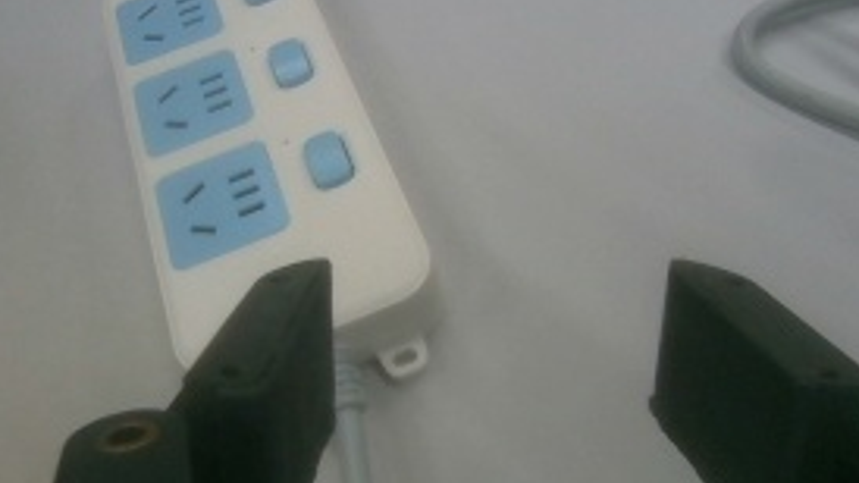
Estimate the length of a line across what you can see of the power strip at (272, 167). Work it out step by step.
True span ≈ 7.1 cm
Edges: (143, 197), (379, 143)
Span in the image = √((379 − 143)² + (197 − 143)²) = 242 px
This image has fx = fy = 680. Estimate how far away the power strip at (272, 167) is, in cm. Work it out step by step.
Depth = focal length × true span ÷ span in the image = 680 × 7.1 ÷ 242 = 20.0 cm
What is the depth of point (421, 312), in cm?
18.2
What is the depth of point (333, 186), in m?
0.191
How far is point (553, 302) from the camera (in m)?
0.205
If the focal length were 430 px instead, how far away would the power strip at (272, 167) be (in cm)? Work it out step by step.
Depth = focal length × true span ÷ span in the image = 430 × 7.1 ÷ 242 = 12.6 cm
